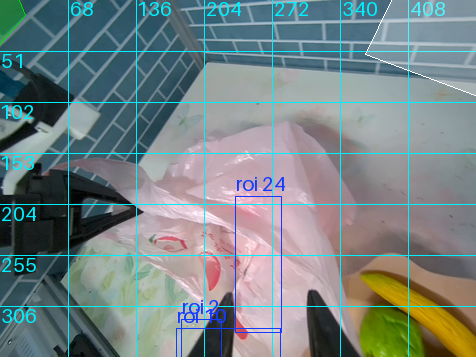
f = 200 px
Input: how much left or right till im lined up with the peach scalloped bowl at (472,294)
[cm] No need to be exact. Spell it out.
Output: right by twenty-four centimetres
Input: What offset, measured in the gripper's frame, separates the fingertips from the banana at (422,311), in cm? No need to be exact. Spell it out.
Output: right by eighteen centimetres, down by fourteen centimetres, forward by eight centimetres
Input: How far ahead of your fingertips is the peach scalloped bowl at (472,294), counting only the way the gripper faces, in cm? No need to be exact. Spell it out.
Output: nine centimetres
